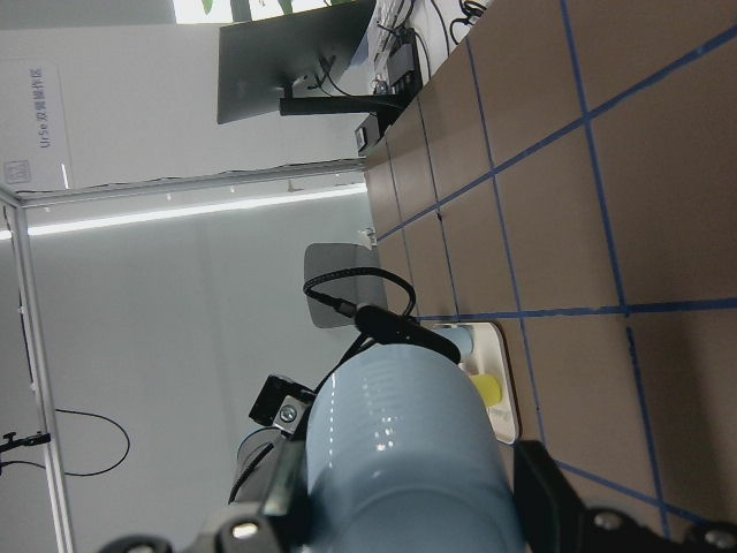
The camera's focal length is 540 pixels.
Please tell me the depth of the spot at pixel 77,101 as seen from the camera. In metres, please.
2.45m
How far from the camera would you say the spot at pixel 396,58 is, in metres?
1.29m
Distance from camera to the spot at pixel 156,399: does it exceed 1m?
yep
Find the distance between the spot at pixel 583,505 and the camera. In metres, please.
0.11m
